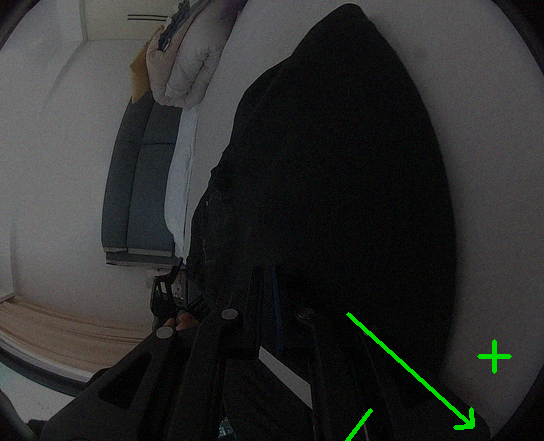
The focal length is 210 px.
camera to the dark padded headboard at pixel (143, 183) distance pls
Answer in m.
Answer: Around 1.567m.
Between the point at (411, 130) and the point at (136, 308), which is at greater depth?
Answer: The point at (136, 308).
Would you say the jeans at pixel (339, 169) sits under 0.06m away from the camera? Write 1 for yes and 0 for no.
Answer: 0
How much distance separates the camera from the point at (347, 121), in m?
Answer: Around 0.102m.
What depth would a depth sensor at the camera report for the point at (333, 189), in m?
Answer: Around 0.113m.
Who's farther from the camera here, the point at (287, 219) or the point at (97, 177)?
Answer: The point at (97, 177).
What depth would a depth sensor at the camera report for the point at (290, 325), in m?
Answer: Around 0.080m.
